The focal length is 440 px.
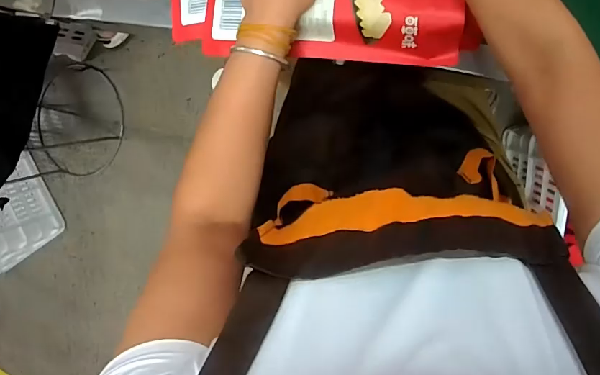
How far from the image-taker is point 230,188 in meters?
0.408

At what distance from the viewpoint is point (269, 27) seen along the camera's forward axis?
40.0 cm

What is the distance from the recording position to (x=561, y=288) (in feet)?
0.708

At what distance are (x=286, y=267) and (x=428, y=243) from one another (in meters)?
0.092

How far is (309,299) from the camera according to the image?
0.268m

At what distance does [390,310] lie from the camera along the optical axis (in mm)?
247

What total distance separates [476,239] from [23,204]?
1.415 metres

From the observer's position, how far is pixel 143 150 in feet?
3.941

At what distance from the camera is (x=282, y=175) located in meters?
0.538

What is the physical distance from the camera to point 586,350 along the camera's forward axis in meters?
0.178

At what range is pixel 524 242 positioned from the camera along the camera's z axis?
249 millimetres

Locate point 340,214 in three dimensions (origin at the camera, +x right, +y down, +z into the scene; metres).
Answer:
(0.029, 0.020, 0.321)

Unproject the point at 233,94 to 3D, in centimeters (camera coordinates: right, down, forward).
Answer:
(-6.2, -8.6, 40.2)

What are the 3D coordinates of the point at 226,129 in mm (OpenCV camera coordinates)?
(-68, -52, 402)
